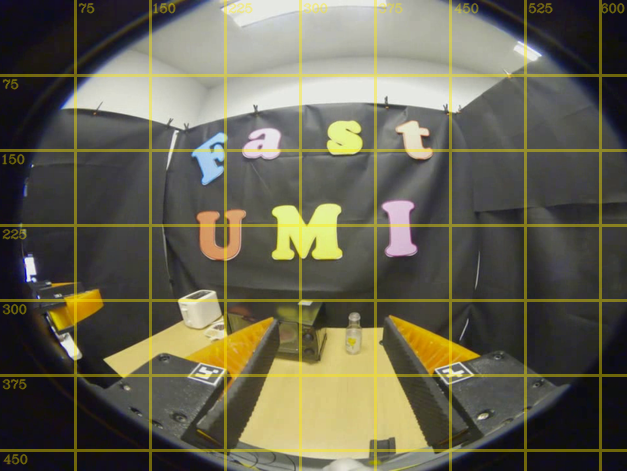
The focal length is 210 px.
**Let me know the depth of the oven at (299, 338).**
~0.600 metres

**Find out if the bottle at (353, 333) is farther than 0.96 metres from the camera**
Nope

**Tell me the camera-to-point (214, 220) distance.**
~1.063 metres

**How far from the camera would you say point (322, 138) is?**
~1.063 metres

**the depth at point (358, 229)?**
~0.980 metres

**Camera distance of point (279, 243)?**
~1.008 metres

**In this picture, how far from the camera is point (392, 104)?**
~1.041 metres

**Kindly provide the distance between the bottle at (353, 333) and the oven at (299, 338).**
~0.195 metres

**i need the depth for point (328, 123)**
~1.066 metres

